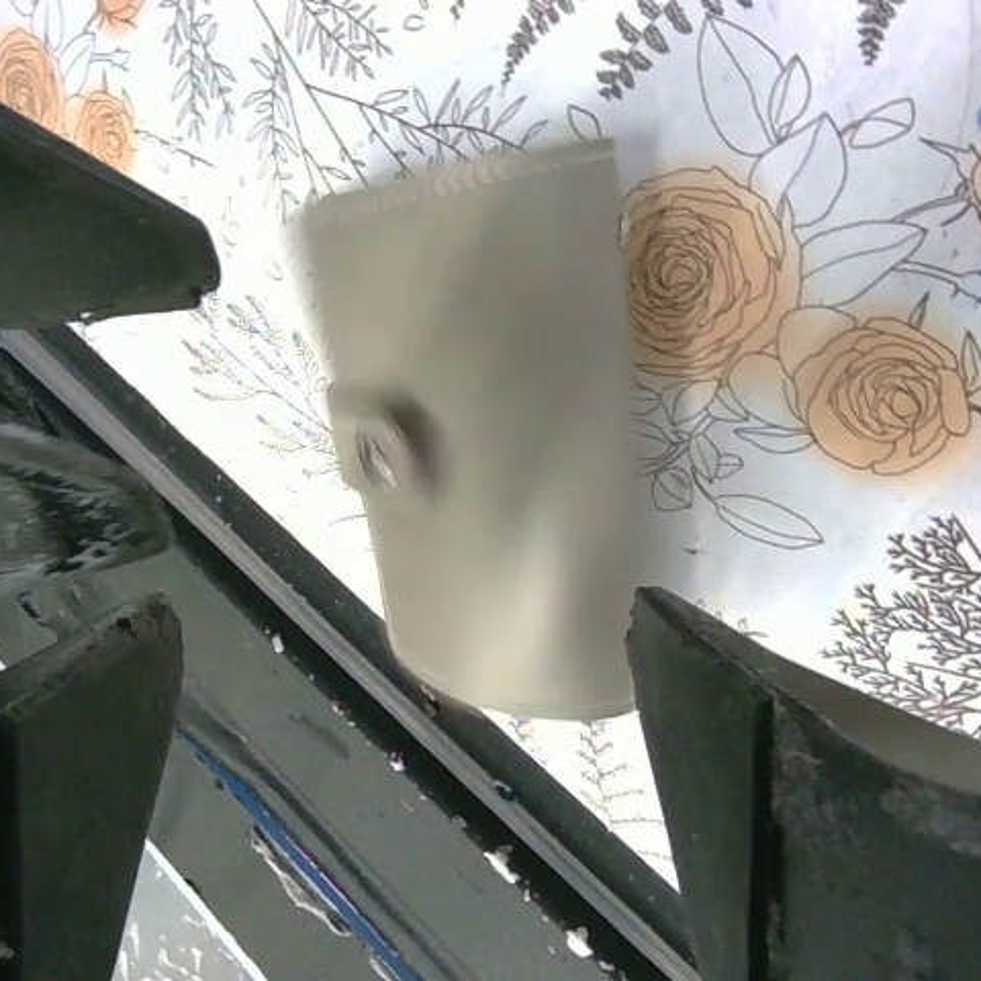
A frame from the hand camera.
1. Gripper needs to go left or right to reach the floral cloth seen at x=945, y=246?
right
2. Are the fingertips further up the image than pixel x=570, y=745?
yes
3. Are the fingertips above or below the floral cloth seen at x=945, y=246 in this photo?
below
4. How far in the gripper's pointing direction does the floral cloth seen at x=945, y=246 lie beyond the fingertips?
0.040 meters
